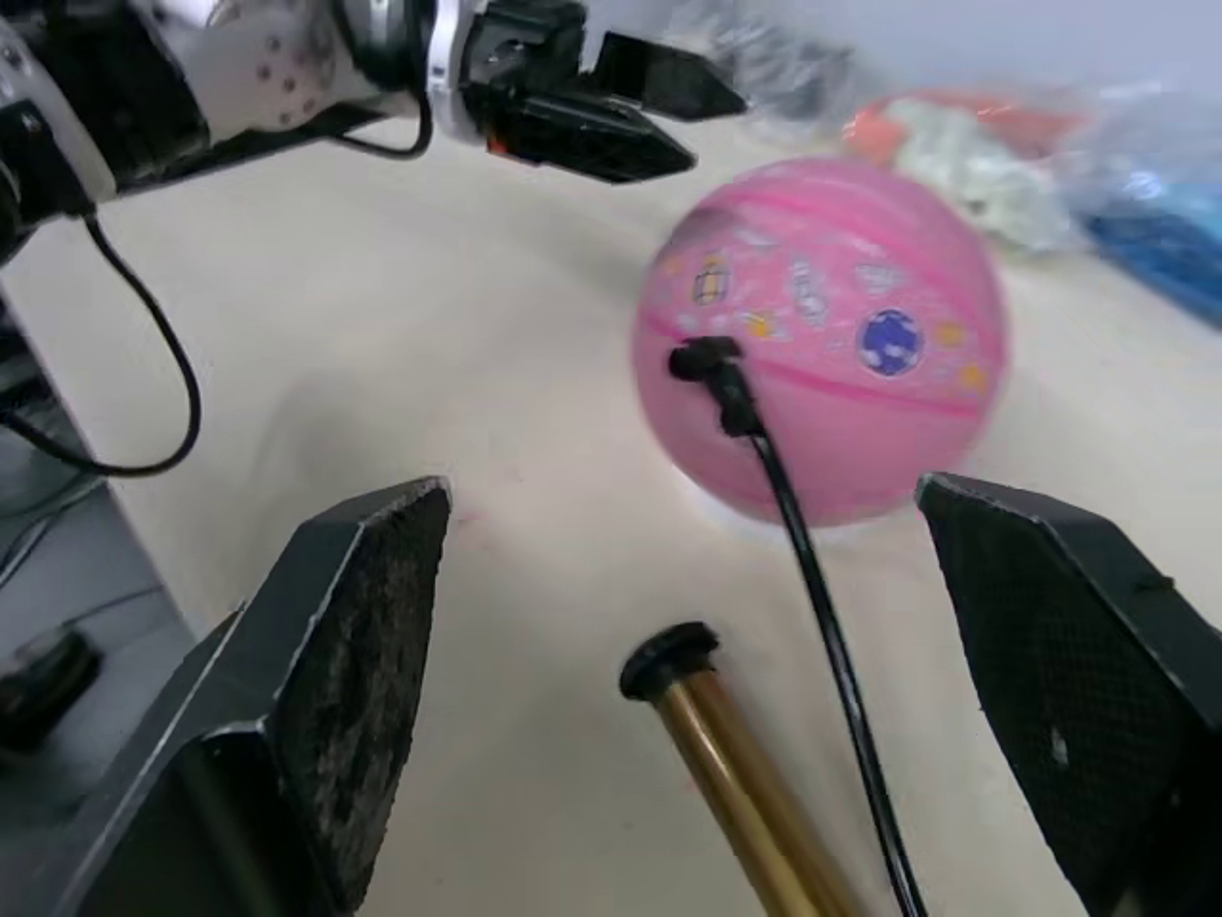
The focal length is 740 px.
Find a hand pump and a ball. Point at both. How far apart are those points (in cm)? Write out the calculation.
Hand pump: pixel (736, 765), depth ≈ 27.1 cm
Ball: pixel (841, 335), depth ≈ 27.4 cm
Difference across the image ≈ 16.3 cm
Depth difference = 27.4 - 27.1 = 0.3 cm
Distance = √(difference across the image² + depth difference²) = √(16.3² + 0.3²) = 16.3 cm
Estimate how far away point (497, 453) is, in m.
0.429
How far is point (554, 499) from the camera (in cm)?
40.3
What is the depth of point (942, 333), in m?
0.274
